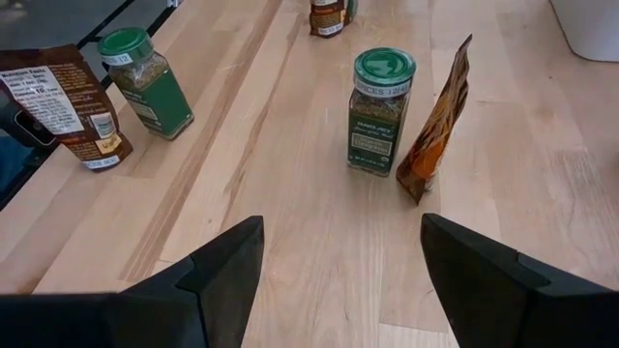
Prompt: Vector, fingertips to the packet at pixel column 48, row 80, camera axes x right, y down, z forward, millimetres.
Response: (-237, -100, 158)

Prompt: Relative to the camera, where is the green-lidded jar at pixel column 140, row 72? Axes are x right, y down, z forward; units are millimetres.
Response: (-156, -94, 284)

